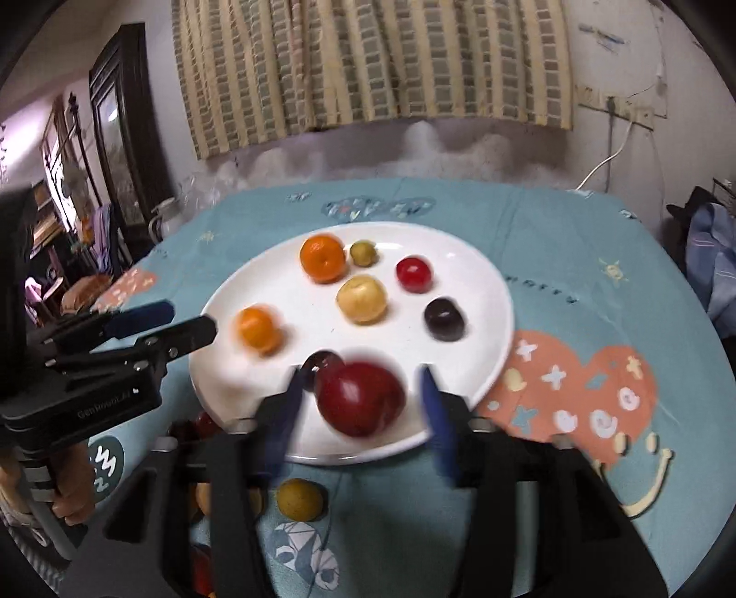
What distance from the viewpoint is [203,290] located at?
1.028 feet

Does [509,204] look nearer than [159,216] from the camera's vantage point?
Yes

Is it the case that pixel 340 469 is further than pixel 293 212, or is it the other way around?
pixel 293 212

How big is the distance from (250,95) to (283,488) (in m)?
1.232

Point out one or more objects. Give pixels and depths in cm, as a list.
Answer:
- yellow fruit (299, 499): 11.6 cm
- blurred small orange (259, 330): 20.1 cm
- white plate (479, 285): 21.9 cm
- blurred red plum (361, 398): 11.9 cm

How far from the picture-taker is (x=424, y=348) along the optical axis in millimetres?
202

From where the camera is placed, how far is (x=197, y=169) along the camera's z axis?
1.157 metres

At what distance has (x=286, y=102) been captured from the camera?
0.733m

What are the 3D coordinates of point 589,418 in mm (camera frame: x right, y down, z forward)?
(143, 75, 125)

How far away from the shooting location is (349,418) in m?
0.119

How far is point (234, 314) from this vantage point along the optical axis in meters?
0.251

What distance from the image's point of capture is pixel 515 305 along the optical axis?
21.4 centimetres

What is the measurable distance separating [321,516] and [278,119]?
1.026 metres

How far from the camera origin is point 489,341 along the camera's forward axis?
0.575 ft

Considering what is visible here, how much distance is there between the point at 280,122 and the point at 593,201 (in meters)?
0.922

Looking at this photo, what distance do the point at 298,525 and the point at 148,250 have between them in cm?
176.5

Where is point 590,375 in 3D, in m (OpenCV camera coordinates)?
(0.158, 0.052, 0.146)

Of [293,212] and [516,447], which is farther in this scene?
[293,212]
